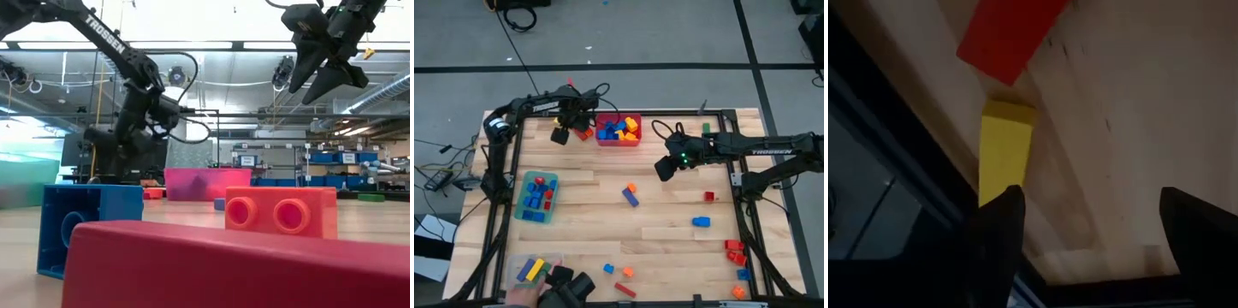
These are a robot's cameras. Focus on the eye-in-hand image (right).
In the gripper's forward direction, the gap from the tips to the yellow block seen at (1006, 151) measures 0.039 meters.
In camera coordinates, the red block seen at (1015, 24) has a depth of 0.102 meters.
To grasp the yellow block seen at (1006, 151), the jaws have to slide left.
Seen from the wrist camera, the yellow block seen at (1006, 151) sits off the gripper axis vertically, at 0.005 meters up.
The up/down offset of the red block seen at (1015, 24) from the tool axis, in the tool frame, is 0.061 meters up.
